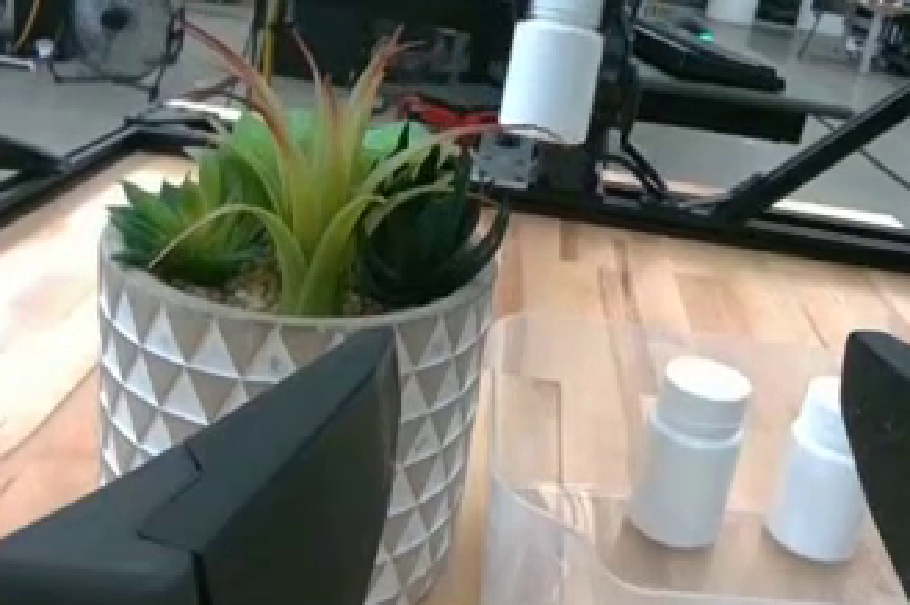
Could you tell me how far to the left or right the white cap at (x=706, y=393) is from the fingers? Reply in plain English. Answer: 56 mm right or so.
Should the end effector go left or right so it's aligned with the white patterned pot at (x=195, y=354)? Reply in plain English. Answer: The white patterned pot? left.
How far forward, along the gripper's axis, is the white patterned pot from the tips of the jaws? Reply in plain English. Answer: That'd be 134 mm.
What's the z-distance of the white cap at (x=706, y=393) from the camera? Reply in plain English. Answer: Depth: 367 mm.
